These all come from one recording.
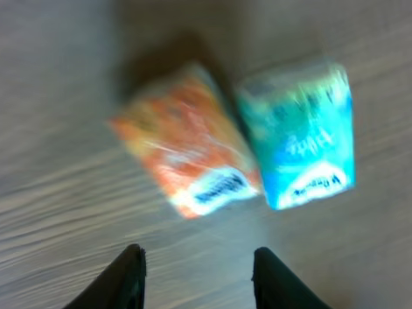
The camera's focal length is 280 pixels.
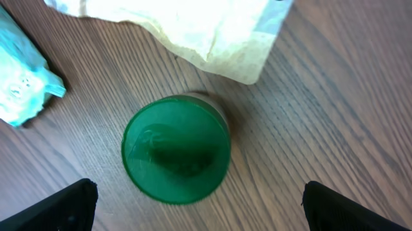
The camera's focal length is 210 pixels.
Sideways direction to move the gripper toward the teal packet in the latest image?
Left
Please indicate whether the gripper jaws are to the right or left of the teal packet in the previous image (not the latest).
Left
